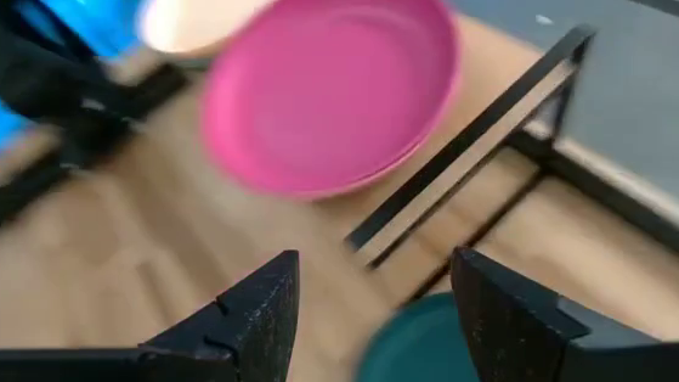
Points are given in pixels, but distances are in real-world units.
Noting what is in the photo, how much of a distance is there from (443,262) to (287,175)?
0.194m

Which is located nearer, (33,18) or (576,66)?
(576,66)

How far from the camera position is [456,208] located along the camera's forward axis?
1.318 ft

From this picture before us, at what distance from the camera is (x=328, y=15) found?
0.322 meters

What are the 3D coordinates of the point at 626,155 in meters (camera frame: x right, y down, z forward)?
(0.907, -0.113, 1.237)

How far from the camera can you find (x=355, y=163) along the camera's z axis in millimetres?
270

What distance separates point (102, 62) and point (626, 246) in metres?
0.811

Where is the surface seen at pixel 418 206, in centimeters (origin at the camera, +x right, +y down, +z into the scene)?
(5.0, 1.0, 25.1)

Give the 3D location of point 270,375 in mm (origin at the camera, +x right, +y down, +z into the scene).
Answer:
(-13, 36, 76)

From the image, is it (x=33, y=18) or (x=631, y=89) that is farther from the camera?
(x=631, y=89)

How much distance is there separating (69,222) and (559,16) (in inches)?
70.47

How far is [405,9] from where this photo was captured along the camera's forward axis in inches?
12.18

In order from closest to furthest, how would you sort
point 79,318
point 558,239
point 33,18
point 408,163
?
point 408,163 < point 558,239 < point 79,318 < point 33,18

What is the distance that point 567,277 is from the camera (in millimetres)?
343

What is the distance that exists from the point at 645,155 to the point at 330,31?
131.7 cm

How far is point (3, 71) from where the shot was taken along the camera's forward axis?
465 millimetres

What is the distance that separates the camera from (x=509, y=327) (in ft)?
0.246

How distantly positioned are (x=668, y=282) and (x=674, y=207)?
0.218 feet

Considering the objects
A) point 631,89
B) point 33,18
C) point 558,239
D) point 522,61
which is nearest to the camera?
point 522,61

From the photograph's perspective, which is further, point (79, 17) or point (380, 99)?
point (79, 17)

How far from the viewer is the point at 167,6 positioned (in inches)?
16.21

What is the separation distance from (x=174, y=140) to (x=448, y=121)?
43.1 cm

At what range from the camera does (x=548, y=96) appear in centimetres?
26.4
